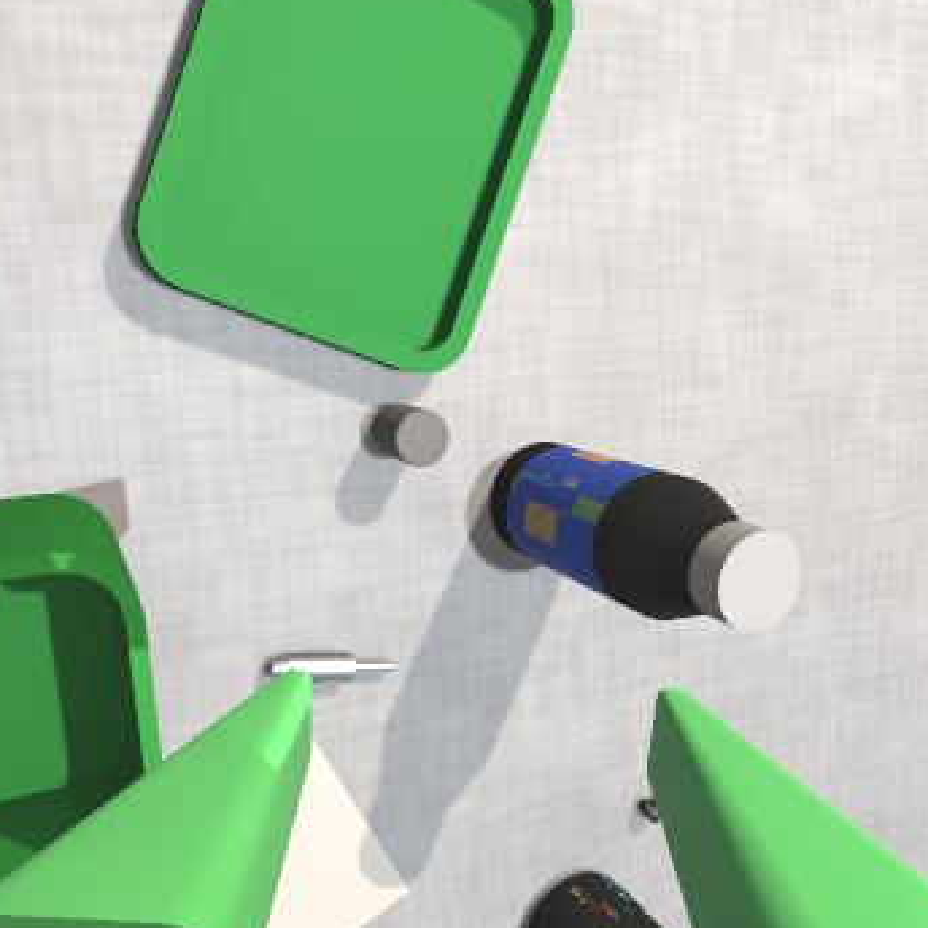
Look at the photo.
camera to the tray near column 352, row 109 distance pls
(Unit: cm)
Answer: About 32.8 centimeters from the camera.
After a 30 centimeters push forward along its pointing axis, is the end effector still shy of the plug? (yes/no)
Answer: No
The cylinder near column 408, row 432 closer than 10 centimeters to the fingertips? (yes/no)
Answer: No
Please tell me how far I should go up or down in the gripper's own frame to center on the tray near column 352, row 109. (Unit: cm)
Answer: 9.0 centimeters up relative to the gripper axis.
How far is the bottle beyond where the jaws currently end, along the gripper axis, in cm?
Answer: Around 15.7 centimeters forward.
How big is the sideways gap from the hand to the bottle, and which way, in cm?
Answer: From here, 5.2 centimeters right.
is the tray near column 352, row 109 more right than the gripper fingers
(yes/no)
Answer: No
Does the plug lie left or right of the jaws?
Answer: It's left for the plug.
